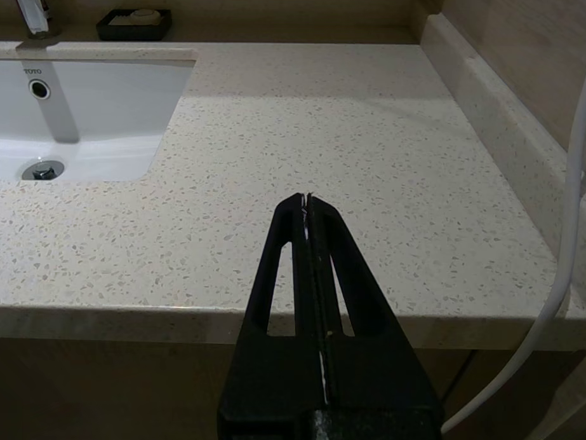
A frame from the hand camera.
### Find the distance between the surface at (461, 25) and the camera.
0.459m.

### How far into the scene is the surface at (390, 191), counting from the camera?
0.325m.

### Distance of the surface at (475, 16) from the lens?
0.430m.

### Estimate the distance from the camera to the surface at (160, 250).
0.273m.

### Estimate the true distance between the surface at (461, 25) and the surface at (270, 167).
0.291m.

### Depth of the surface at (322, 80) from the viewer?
0.466m.

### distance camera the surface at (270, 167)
0.344m.

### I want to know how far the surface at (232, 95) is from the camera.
0.439m.

